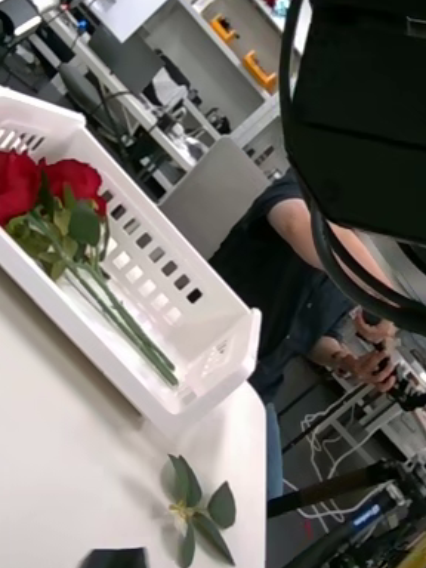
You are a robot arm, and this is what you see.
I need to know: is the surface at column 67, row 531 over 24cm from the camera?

Yes.

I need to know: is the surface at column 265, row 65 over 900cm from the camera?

No.

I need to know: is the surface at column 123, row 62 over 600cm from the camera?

No.

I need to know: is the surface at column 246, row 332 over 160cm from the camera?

No.

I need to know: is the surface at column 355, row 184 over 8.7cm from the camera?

Yes.

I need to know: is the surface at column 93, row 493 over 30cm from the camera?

Yes.

